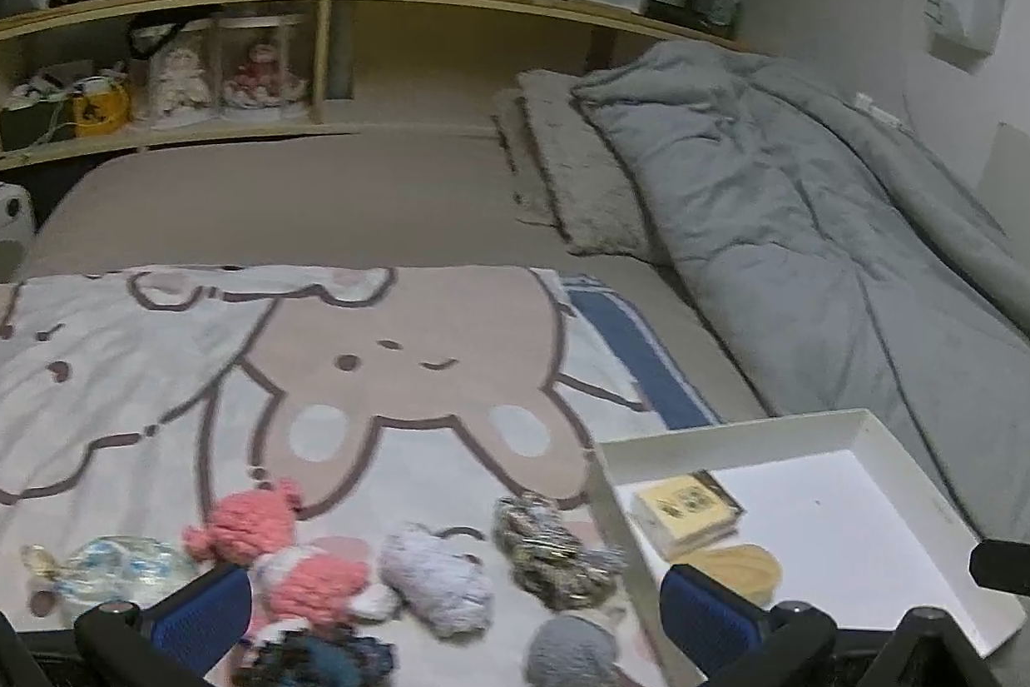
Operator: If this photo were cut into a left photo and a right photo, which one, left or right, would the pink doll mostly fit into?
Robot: left
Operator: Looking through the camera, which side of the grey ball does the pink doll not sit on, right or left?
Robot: right
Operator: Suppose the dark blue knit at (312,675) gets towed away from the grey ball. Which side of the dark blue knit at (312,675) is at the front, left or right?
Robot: left
